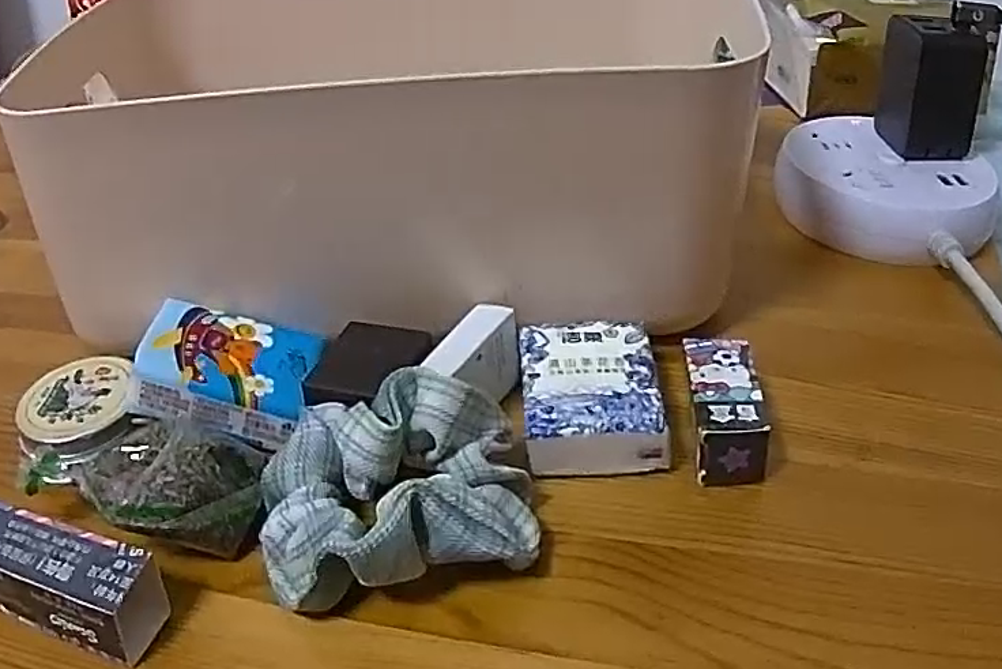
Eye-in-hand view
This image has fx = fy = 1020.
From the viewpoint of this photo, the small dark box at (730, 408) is 336 mm away.
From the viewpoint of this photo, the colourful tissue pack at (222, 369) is 330 mm away.
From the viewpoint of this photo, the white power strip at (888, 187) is 459 mm away.
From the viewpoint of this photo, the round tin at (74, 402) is 331 mm away.
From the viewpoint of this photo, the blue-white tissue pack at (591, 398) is 340 mm away.
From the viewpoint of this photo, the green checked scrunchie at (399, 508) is 277 mm away.
